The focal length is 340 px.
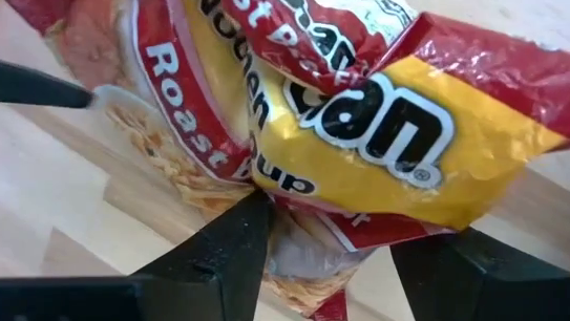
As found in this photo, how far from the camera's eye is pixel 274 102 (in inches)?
2.63

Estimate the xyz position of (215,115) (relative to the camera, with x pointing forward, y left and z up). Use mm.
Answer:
(81, 16, 11)

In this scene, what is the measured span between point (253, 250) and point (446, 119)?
0.052 metres

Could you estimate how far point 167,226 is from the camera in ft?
0.472

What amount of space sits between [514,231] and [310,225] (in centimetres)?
6.6

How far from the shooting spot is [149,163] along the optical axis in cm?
13.8

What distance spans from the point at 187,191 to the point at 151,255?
0.062 m

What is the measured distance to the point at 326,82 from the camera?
61 millimetres

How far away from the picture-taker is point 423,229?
0.070 meters

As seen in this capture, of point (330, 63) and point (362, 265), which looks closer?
point (330, 63)

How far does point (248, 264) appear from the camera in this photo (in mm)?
77

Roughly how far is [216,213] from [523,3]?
0.346 feet

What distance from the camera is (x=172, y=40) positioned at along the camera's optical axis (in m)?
0.076

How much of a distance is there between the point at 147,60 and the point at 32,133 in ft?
0.365

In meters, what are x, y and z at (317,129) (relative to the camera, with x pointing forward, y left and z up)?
(0.062, -0.006, 0.006)

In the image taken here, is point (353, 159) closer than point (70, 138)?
Yes

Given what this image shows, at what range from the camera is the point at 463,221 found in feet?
0.218

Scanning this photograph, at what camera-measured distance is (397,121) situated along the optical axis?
0.056 meters

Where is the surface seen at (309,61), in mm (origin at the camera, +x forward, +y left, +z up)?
(61, -4, 18)

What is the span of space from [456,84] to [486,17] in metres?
0.052

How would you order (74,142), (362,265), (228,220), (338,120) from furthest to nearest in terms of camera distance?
(74,142) → (362,265) → (228,220) → (338,120)

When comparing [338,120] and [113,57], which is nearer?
[338,120]

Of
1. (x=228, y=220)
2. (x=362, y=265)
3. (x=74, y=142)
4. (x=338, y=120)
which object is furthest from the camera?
(x=74, y=142)
